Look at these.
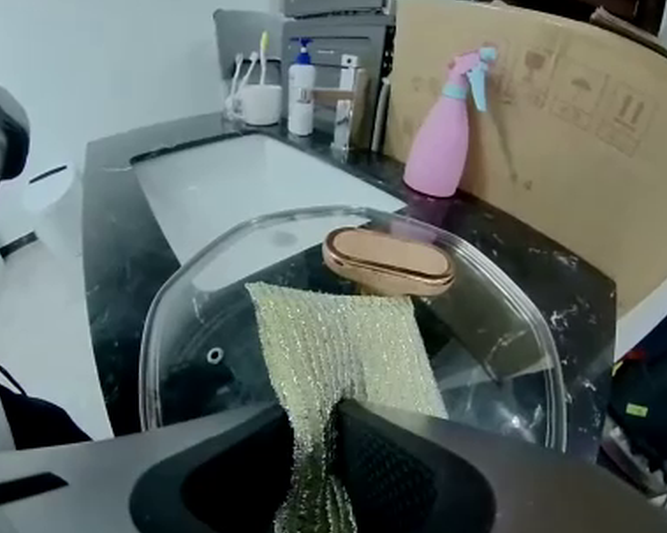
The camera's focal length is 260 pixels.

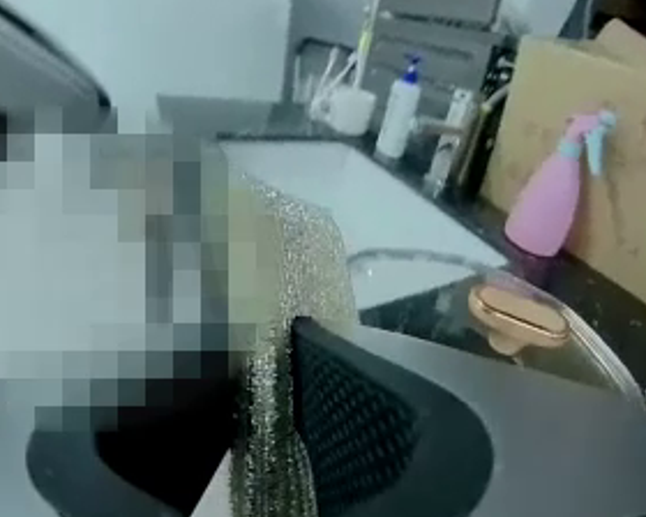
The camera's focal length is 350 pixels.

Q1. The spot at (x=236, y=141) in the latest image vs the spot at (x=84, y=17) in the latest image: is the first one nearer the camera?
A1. Yes

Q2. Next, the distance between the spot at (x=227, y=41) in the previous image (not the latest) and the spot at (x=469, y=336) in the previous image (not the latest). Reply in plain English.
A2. The real-world distance between the spot at (x=227, y=41) in the previous image (not the latest) and the spot at (x=469, y=336) in the previous image (not the latest) is approximately 2355 millimeters.

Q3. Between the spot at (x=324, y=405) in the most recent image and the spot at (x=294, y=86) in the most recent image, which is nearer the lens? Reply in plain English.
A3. The spot at (x=294, y=86) in the most recent image and the spot at (x=324, y=405) in the most recent image differ in depth, and the closer of them is the spot at (x=324, y=405) in the most recent image.

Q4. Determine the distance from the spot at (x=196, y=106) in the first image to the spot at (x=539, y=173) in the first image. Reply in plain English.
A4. Measured point to point, the spot at (x=196, y=106) in the first image and the spot at (x=539, y=173) in the first image are 2280 millimeters apart.

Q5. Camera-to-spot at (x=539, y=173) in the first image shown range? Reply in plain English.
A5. The z-distance from the camera to the spot at (x=539, y=173) in the first image shown is 296 millimeters.

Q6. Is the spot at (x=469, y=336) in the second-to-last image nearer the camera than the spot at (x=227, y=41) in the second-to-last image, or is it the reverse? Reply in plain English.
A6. Of the spot at (x=469, y=336) in the second-to-last image and the spot at (x=227, y=41) in the second-to-last image, the lower depth value goes to the spot at (x=469, y=336) in the second-to-last image.

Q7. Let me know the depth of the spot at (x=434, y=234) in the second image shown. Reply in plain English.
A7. The z-distance from the camera to the spot at (x=434, y=234) in the second image shown is 530 millimeters.

